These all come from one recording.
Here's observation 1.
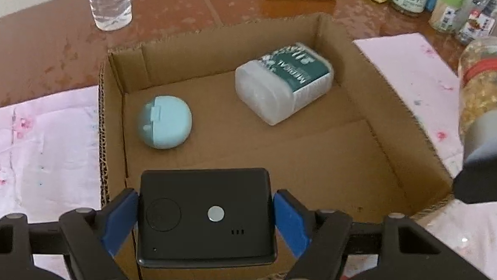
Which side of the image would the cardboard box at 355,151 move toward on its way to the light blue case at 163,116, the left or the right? left
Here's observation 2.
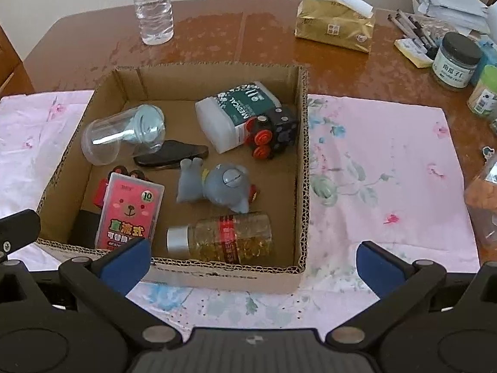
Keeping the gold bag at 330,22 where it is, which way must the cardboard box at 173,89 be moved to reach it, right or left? right
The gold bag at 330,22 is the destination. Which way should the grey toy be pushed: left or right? right
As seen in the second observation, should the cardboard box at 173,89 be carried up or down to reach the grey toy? down
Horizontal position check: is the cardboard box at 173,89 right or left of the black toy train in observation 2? left
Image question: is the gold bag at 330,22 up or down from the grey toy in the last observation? up
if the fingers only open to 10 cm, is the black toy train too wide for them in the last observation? no
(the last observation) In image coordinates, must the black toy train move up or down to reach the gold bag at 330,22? up
